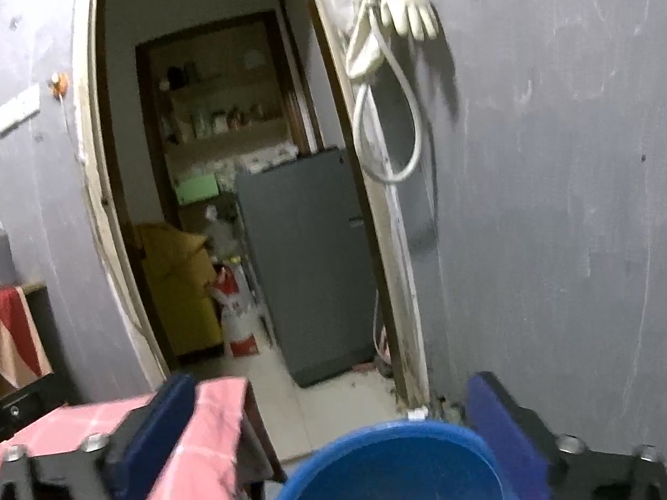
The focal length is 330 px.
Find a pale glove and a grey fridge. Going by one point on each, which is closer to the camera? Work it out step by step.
Pale glove: at (405, 5), depth: about 48.0 cm
Grey fridge: at (302, 220), depth: about 116.8 cm
Compare the depths: 48.0 < 116.8
Closer: pale glove
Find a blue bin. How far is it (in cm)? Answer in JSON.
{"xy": [428, 481], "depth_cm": 40.0}
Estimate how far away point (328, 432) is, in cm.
102.7
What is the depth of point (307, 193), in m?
1.159
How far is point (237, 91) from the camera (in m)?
1.838
